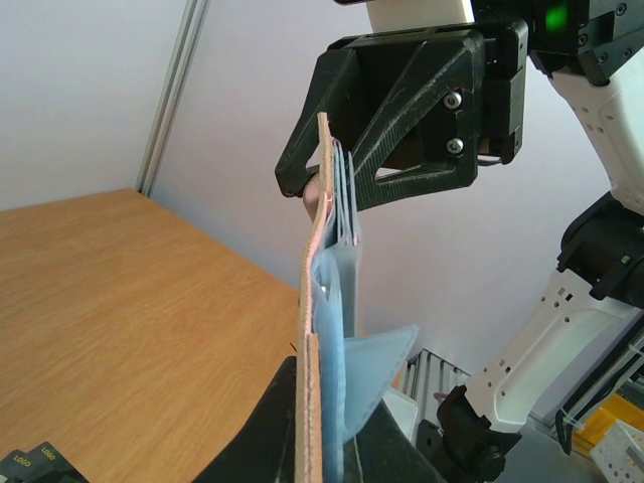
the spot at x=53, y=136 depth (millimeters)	656
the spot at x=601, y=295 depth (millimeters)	371
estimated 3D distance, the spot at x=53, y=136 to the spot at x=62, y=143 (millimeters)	23
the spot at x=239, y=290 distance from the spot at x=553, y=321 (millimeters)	504
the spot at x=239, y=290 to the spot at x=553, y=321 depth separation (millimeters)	319
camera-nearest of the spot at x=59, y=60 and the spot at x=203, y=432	spot at x=203, y=432
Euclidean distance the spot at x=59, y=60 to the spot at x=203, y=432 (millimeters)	582
